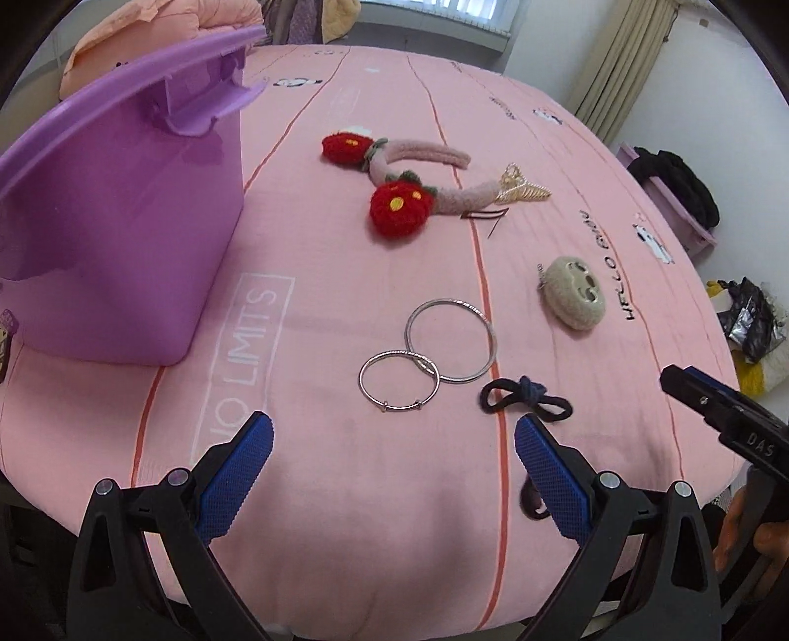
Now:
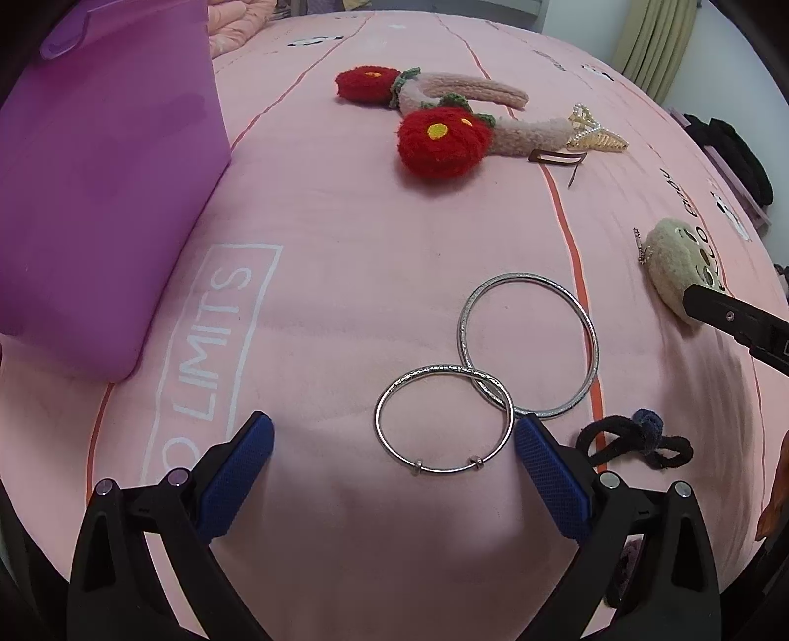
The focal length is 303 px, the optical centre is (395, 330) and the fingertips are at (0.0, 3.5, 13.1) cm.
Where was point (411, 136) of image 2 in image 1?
[379, 208]
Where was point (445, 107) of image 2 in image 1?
[402, 182]
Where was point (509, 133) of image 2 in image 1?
[447, 199]
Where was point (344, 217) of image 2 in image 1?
[335, 261]
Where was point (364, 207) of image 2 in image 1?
[347, 254]
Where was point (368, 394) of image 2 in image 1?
[354, 367]
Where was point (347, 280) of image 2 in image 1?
[339, 301]
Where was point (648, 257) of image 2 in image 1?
[543, 284]
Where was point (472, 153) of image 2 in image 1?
[419, 219]
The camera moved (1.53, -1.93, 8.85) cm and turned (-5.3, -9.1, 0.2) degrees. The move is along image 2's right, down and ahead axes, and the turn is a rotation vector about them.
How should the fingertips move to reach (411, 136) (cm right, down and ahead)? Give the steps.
Same point in image 1: (379, 208)
Lens distortion: too large to triangulate
Depth by eye ~ 14.3 cm
Right of the camera ~ 0.9 cm
Down from the camera ~ -10.7 cm
From the fingertips = (right, down, depth) - fingertips = (0.9, -10.7, 14.3) - (0.0, 3.5, 13.1) = (0.9, -14.2, 1.2) cm
Is that point where the fingertips would close? no
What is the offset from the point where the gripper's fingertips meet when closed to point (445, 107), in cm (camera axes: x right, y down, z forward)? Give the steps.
Same point in image 1: (402, 182)
Lens distortion: too large to triangulate
Depth by eye ~ 15.8 cm
Right of the camera ~ 3.3 cm
Down from the camera ~ -14.7 cm
From the fingertips = (right, down, depth) - fingertips = (3.3, -14.7, 15.8) - (0.0, 3.5, 13.1) = (3.3, -18.2, 2.7) cm
Is that point where the fingertips would close? no
